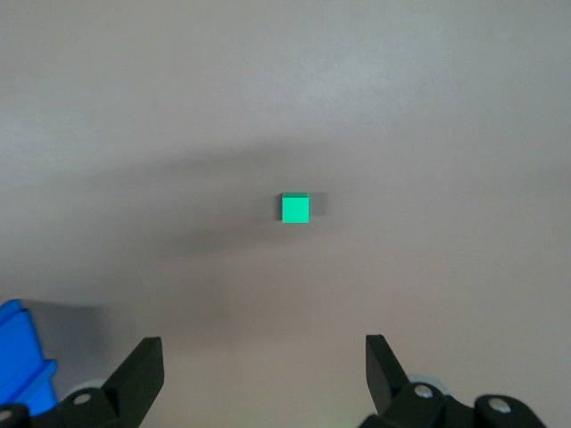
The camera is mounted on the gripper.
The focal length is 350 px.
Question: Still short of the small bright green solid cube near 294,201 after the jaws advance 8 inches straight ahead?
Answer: Yep

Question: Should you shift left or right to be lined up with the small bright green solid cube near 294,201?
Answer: Right, I think.

